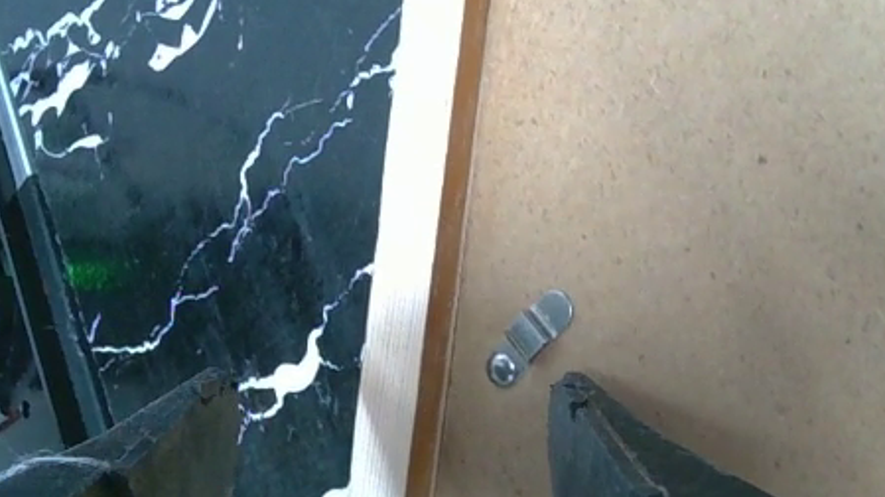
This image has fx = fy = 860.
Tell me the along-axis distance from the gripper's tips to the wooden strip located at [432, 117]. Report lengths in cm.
5.2 cm.
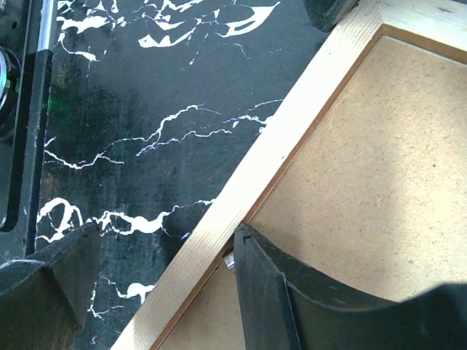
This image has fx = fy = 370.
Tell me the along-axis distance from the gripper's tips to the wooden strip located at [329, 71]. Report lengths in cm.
4.4 cm.
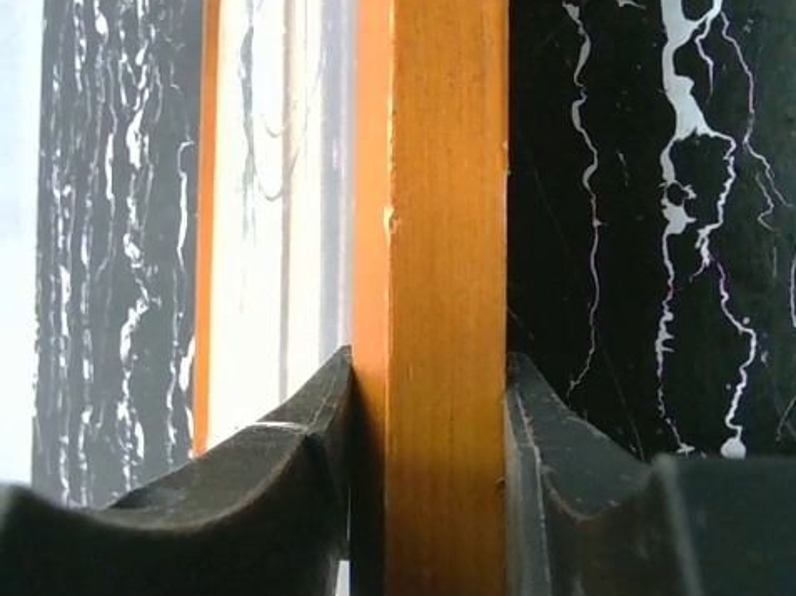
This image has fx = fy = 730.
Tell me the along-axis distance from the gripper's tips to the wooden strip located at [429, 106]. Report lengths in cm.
1.5 cm.
